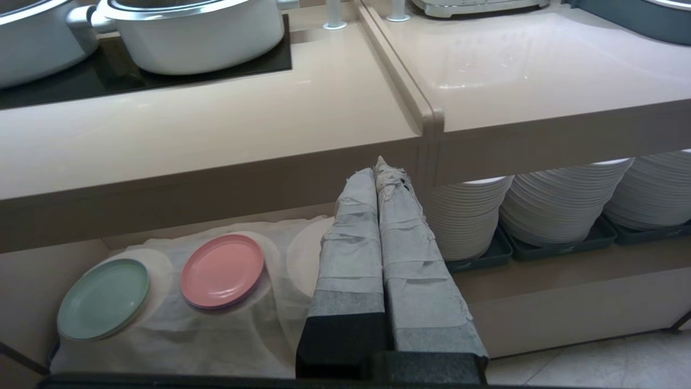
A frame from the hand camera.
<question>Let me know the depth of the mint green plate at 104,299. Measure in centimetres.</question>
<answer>Maybe 78.4 cm.</answer>
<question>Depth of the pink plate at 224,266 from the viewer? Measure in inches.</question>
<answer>It's about 32.3 in away.</answer>
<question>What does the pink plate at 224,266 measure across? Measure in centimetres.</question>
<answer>About 19.5 cm across.</answer>
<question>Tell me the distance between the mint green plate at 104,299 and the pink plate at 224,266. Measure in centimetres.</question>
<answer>About 27.3 cm, straight-line.</answer>
